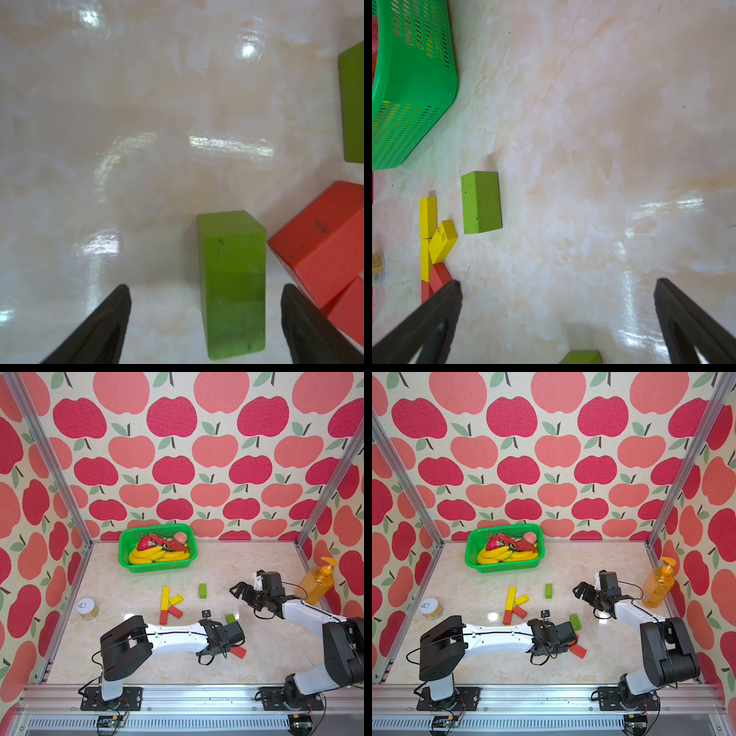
What does the arm have to do, in the gripper's frame, to bring its fingertips to the green brick at (232,284)? In centimeters, please.

Estimate: 1.1 cm right, 0.8 cm up and 0.2 cm back.

